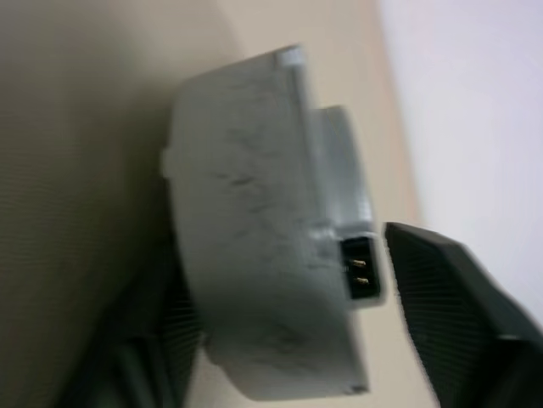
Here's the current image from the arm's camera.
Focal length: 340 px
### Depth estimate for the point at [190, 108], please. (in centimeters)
Roughly 7.5 cm.

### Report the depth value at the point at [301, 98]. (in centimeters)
Roughly 7.0 cm.

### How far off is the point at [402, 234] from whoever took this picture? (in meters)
Roughly 0.091 m.

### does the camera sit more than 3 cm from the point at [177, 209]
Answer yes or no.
Yes.

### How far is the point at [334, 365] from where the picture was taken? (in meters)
Roughly 0.071 m.

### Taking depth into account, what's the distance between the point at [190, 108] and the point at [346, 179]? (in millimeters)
Roughly 38 mm.

